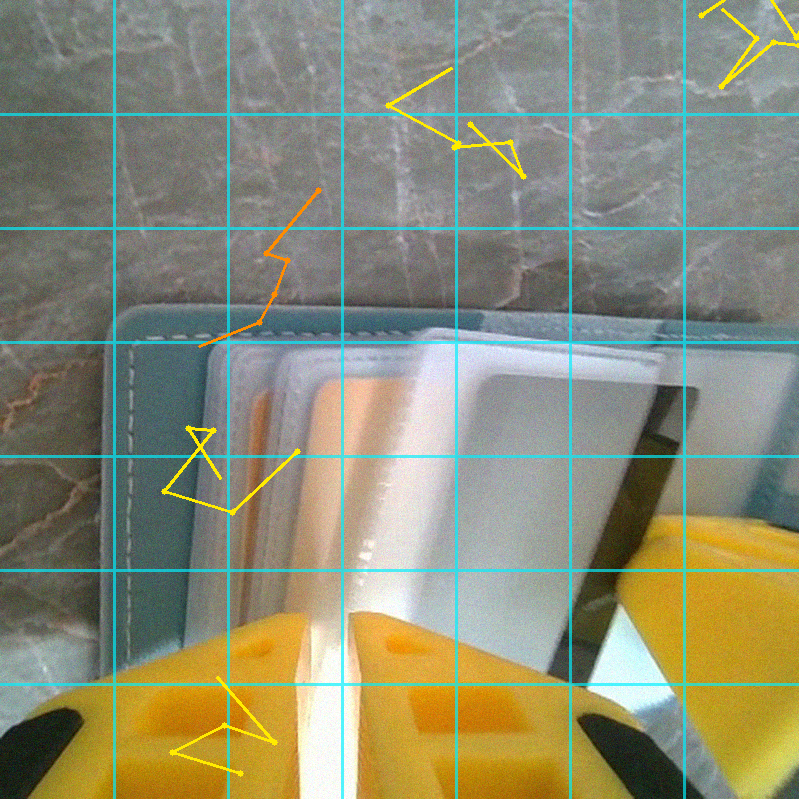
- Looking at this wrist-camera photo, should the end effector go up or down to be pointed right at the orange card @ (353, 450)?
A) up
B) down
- A
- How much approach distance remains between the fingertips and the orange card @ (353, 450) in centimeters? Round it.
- 1 cm
